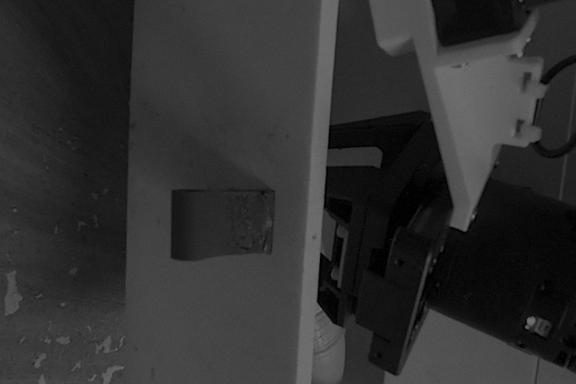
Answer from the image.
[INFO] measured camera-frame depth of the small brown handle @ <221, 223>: 16 cm
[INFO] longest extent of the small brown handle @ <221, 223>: 3 cm
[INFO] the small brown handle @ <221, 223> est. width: 2 cm
